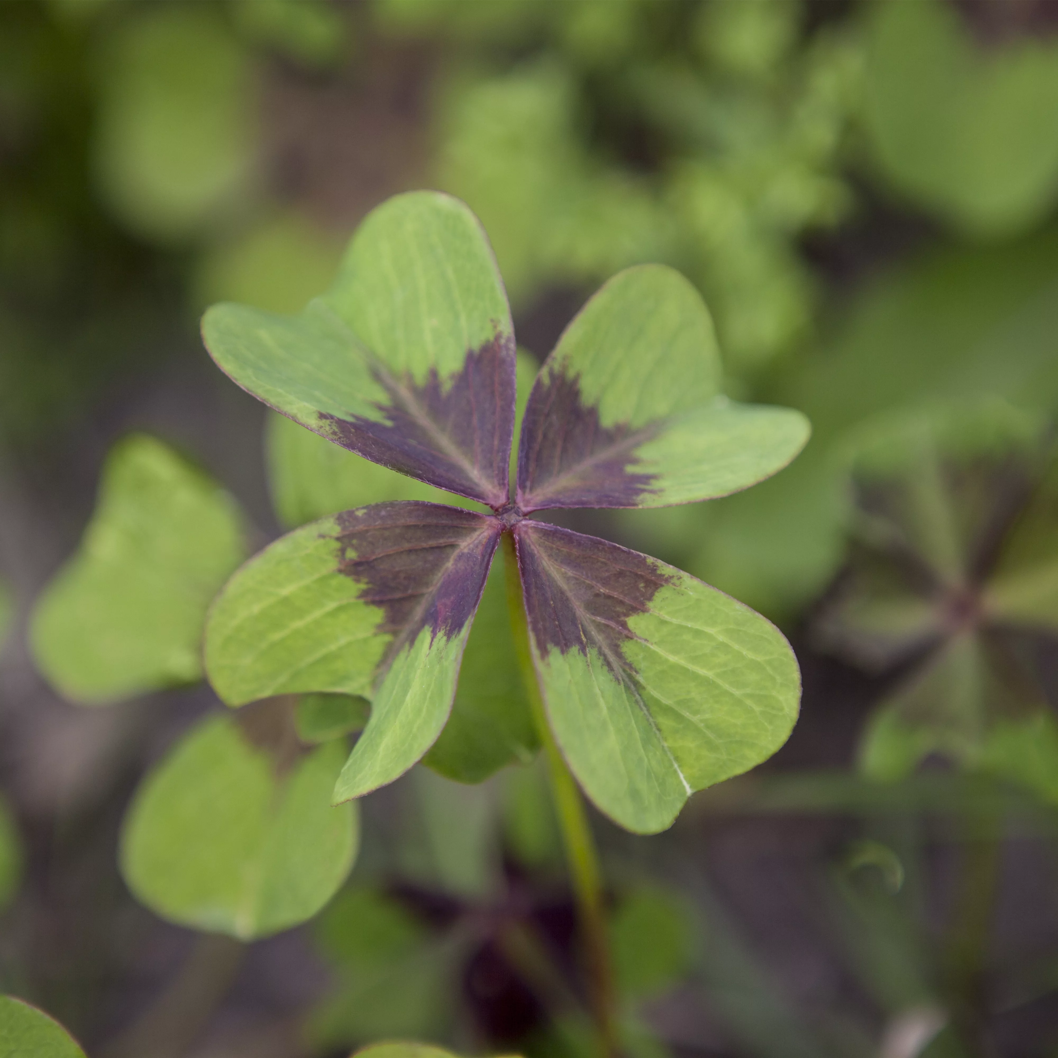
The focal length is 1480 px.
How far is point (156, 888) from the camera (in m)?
0.18
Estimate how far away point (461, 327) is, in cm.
16.3
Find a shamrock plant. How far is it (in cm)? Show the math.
Position in the image: (431, 563)
Edge pixels: (320, 299), (732, 775)
Size in the image = sqrt((732 - 320)**2 + (775 - 299)**2) = 630 px
Real size ~ 6.7 cm
Distance from the camera = focal length * real size / size in the image = 1480 * 6.7 / 630 = 15.7 cm
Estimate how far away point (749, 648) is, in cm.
14.8
